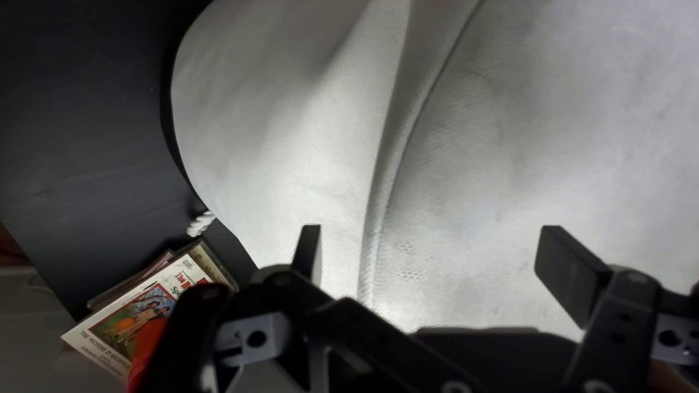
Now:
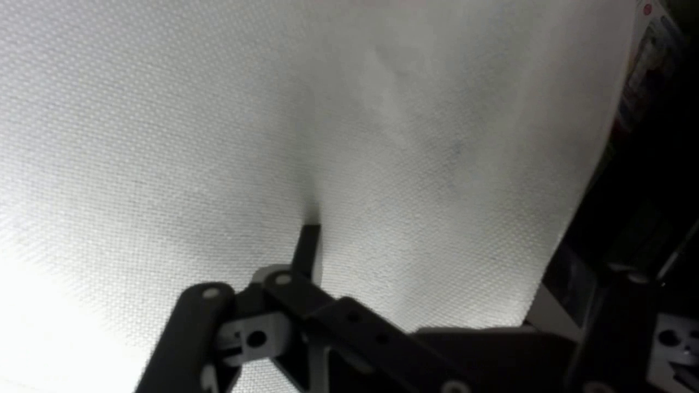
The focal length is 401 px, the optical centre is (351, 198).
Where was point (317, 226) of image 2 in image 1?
moved
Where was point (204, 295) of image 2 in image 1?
on the gripper
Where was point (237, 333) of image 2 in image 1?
on the gripper
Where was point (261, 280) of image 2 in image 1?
on the gripper
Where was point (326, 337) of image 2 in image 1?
on the gripper
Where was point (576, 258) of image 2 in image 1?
on the gripper
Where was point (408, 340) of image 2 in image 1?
on the gripper
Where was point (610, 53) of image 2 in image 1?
out of view
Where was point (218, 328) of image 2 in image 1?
on the gripper
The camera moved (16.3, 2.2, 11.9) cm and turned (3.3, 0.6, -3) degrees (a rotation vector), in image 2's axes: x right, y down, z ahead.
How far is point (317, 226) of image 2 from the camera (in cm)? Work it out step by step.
In image 1: it moved, so can't triangulate
Depth by eye ≈ 15.1 cm
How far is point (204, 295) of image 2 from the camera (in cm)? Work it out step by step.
In image 1: it moves with the camera, so can't triangulate
Depth by eye ≈ 10.5 cm
